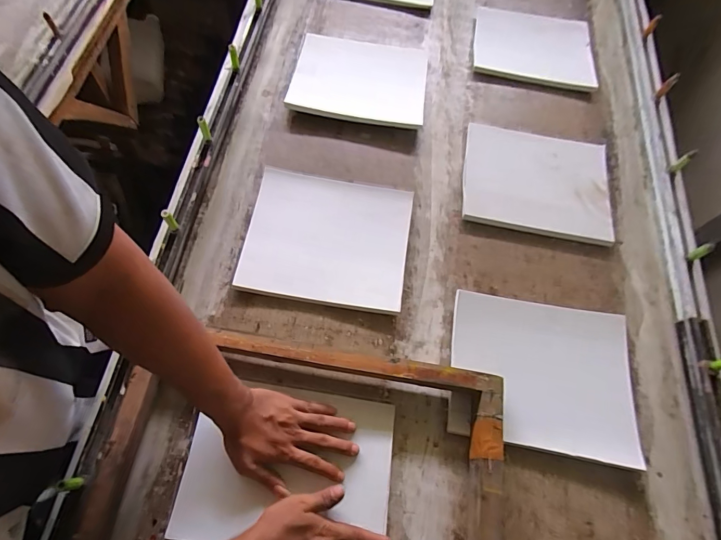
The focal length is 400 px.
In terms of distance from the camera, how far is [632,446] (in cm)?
56.1

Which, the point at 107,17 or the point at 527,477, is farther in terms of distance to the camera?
the point at 107,17

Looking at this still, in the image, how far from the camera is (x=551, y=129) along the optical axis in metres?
0.805

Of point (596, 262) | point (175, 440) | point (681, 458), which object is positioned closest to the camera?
point (175, 440)

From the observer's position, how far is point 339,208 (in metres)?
0.695

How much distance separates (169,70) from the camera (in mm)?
1315

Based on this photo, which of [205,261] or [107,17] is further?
[107,17]

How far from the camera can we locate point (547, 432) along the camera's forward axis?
57.2cm

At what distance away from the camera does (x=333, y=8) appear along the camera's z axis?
902 mm

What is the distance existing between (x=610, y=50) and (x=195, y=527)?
1167 millimetres

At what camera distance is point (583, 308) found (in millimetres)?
660

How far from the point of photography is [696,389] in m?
0.612

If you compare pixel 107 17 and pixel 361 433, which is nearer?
pixel 361 433

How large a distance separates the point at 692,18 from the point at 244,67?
1.320 meters

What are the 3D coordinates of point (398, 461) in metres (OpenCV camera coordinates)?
(0.051, 0.268, 0.543)

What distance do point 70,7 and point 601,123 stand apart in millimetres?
1104

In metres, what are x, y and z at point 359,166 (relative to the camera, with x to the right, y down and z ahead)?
(-0.005, -0.191, 0.755)

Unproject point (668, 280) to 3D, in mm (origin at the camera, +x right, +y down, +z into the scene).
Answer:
(510, 20, 699)

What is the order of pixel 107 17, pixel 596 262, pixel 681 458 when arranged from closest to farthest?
1. pixel 681 458
2. pixel 596 262
3. pixel 107 17

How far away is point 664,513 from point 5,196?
797 mm

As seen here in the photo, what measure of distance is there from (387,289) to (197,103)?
108.4cm

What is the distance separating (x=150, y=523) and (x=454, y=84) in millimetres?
917

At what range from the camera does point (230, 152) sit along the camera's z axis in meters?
0.726
